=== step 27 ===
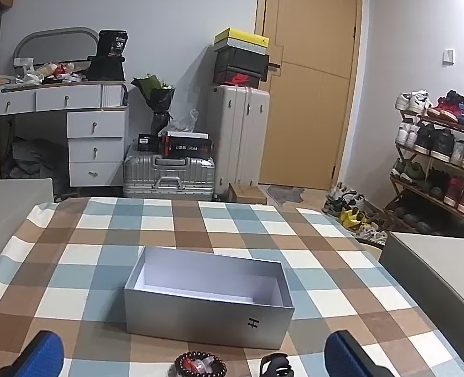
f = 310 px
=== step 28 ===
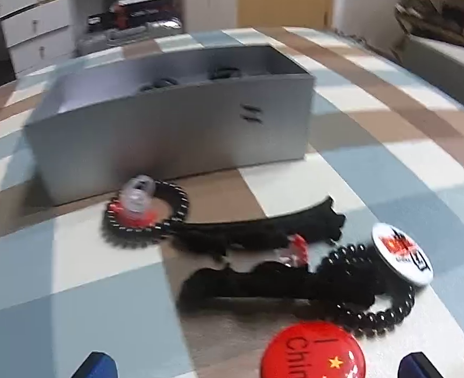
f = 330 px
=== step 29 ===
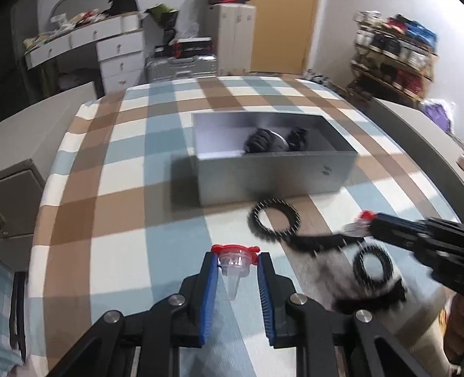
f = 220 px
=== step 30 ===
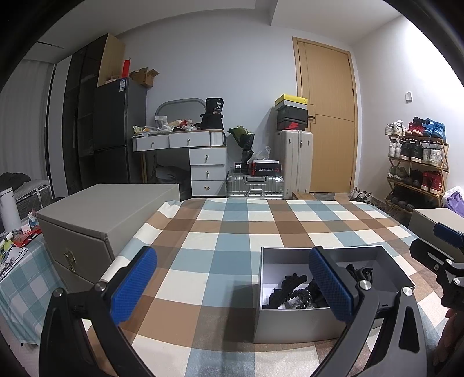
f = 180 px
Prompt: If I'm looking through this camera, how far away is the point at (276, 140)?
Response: I'd say 184 centimetres.

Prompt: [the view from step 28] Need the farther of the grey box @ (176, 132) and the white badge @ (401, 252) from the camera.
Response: Farther: the grey box

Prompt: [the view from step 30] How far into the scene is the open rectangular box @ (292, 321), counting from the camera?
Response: Depth: 12 centimetres.

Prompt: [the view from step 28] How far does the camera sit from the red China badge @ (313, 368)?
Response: It's about 11 centimetres away.

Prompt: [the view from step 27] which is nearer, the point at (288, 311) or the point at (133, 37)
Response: The point at (288, 311) is closer to the camera.

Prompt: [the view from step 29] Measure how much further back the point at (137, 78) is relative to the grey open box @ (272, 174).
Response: Something like 116 centimetres.

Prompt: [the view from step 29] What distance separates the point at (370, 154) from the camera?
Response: The camera is 34 centimetres from the point at (370, 154).

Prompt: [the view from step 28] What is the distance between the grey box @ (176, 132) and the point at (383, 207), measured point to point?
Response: Roughly 14 centimetres in a straight line.

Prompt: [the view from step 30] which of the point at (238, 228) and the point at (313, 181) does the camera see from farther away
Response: The point at (313, 181) is more distant.

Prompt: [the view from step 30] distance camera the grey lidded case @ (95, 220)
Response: It's about 30 centimetres away.

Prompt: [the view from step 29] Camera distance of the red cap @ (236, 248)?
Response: The depth is 12 centimetres.

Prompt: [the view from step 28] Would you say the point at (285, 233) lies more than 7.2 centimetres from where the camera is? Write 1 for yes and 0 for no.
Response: 1

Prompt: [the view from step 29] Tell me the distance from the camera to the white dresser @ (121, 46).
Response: 114 centimetres.

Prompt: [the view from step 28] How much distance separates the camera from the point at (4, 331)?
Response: The camera is 13 centimetres from the point at (4, 331).

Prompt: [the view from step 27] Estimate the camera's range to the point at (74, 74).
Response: Estimated at 159 centimetres.

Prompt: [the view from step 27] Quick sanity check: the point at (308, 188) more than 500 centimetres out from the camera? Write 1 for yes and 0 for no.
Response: 0

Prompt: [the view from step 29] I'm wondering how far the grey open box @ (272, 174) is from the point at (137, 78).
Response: ~162 centimetres

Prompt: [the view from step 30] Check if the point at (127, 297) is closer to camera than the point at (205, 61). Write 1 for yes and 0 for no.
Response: 1

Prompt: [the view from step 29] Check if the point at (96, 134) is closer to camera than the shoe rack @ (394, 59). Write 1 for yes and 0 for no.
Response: 1

